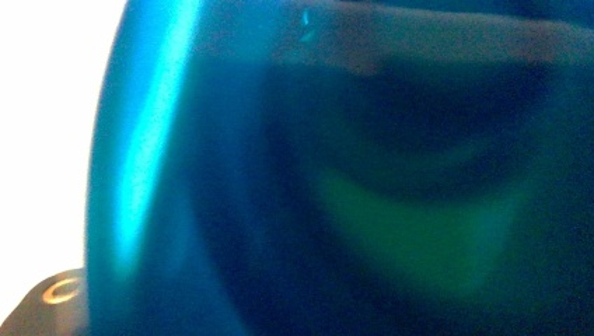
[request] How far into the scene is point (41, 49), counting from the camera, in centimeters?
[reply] 25.4 centimeters.
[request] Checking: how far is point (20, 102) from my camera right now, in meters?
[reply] 0.241 meters.
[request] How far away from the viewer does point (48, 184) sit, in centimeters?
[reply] 21.8 centimeters.
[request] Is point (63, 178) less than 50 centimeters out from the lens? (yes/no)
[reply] Yes.
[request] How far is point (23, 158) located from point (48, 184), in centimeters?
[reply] 3.2 centimeters.
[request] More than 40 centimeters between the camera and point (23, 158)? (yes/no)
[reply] No.
